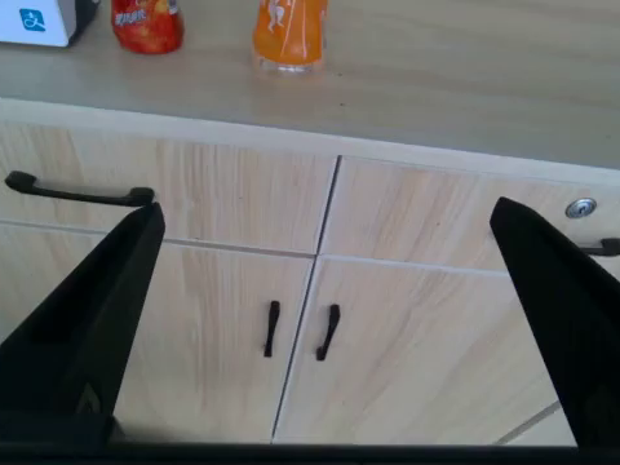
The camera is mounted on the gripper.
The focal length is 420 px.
Judging by depth only, is the surface at (413, 413) nearer to the viewer than the surface at (160, 367)?
no
How far into the scene is the surface at (574, 327), counting from the camera, in cm?
8.8 centimetres
Give me the range from the camera to the surface at (478, 70). I need it in cm.
45.8 centimetres
How far back from the lens is the surface at (251, 339), in cm?
62.3 centimetres
How far back from the lens is the surface at (52, 162), in cm?
34.8 centimetres
Check whether the distance from the camera to the surface at (373, 388) is below 34 centimetres.
no
